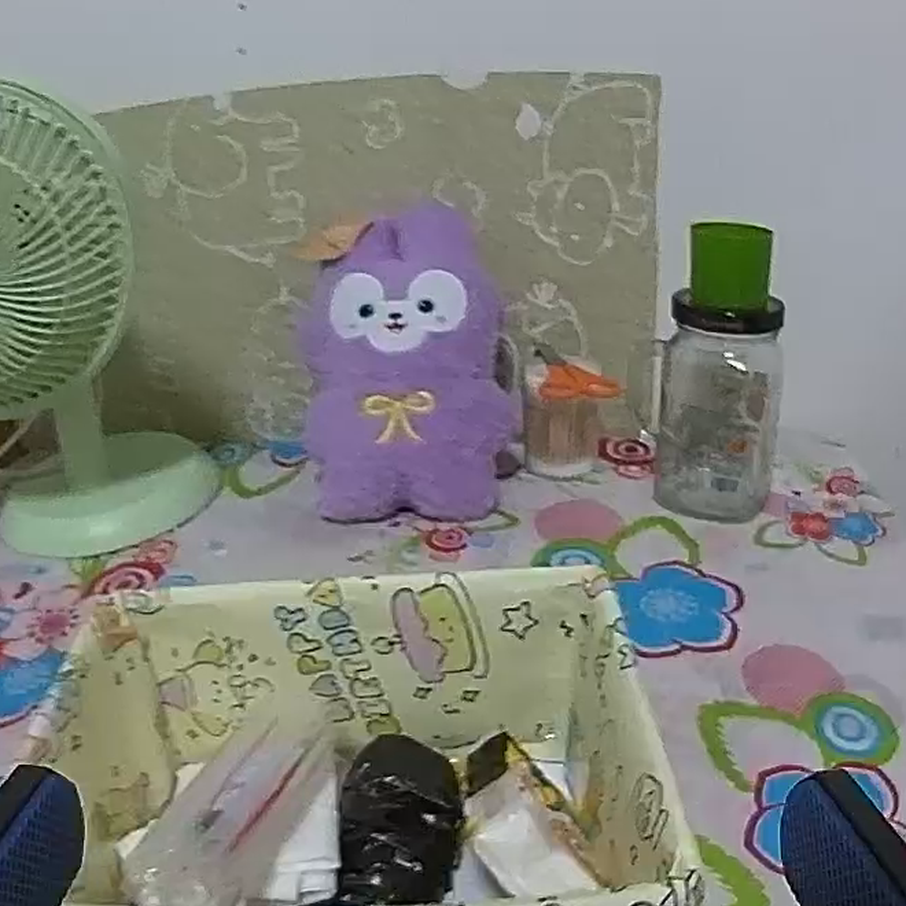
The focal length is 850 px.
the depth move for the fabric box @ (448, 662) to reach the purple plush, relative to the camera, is farther
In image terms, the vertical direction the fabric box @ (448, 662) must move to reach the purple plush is up.
